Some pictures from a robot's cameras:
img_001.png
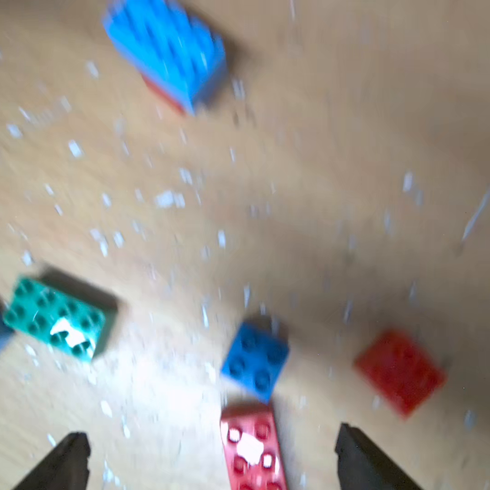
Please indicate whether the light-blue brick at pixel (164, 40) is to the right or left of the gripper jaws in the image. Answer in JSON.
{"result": "left"}
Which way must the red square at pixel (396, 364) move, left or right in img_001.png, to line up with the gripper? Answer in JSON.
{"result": "left"}
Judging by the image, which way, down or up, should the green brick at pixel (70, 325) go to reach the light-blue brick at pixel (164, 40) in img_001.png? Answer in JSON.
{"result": "up"}
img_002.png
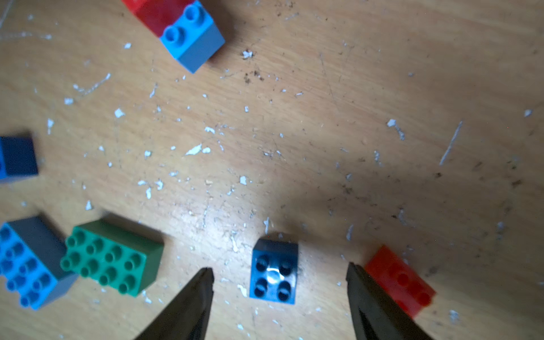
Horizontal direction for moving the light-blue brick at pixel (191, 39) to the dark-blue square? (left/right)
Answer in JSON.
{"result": "right"}
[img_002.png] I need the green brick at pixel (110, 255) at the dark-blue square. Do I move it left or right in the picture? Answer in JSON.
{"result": "right"}
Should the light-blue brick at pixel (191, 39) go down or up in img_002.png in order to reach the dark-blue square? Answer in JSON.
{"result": "down"}
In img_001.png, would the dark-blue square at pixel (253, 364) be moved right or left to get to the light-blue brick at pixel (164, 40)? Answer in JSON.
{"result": "left"}
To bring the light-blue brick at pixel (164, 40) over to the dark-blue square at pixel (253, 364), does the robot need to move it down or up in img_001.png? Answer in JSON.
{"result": "down"}
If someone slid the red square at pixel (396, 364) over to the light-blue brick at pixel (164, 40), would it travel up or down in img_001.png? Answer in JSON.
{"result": "up"}
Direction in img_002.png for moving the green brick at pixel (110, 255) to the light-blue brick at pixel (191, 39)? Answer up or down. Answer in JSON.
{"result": "up"}
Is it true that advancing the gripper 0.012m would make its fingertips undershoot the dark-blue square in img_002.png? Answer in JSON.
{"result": true}
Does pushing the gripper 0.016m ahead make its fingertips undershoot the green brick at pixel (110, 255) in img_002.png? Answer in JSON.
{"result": true}
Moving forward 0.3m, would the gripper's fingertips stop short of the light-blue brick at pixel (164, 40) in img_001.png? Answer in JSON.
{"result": false}
